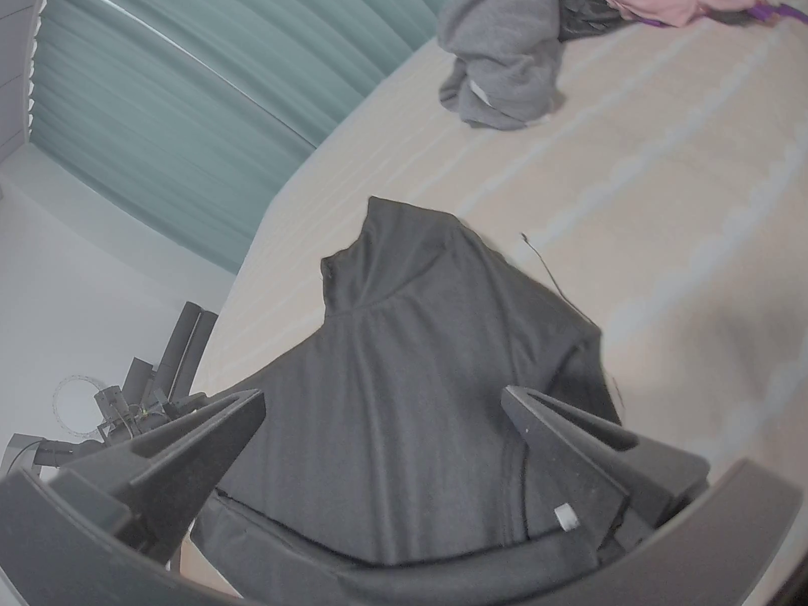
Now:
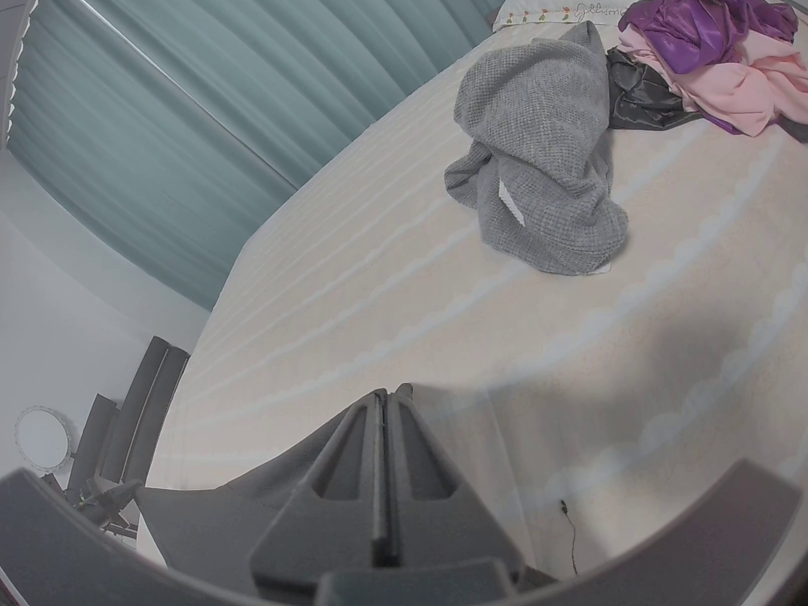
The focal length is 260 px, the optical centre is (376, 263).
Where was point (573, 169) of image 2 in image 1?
[509, 52]
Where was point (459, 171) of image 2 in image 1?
[449, 87]
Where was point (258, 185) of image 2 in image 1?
[279, 148]
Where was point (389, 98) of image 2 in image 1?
[399, 56]
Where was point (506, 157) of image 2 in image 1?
[471, 60]
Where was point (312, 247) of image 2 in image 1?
[335, 177]
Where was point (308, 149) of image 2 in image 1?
[326, 109]
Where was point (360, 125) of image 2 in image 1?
[373, 83]
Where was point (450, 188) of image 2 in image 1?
[443, 101]
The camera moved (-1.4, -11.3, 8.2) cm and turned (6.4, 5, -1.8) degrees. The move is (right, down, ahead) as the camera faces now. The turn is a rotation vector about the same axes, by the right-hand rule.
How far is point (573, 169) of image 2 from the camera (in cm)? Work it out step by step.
Same point in image 1: (509, 52)
Lens distortion: too large to triangulate
Depth ≈ 14.0 cm
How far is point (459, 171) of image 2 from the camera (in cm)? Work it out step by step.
Same point in image 1: (449, 87)
Lens distortion: too large to triangulate
Depth ≈ 29.6 cm
